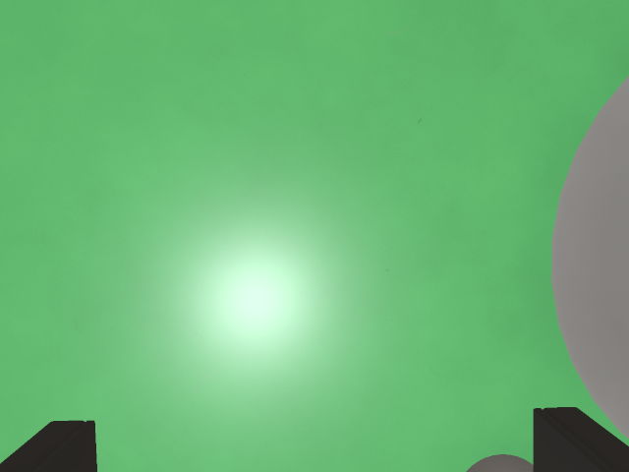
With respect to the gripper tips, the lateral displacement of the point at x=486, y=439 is 9 cm to the right.
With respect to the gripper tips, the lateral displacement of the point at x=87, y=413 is 11 cm to the left.
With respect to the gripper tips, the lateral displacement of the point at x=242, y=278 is 4 cm to the left.
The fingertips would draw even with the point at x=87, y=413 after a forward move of 16 cm.
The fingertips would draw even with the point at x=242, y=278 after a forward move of 16 cm.
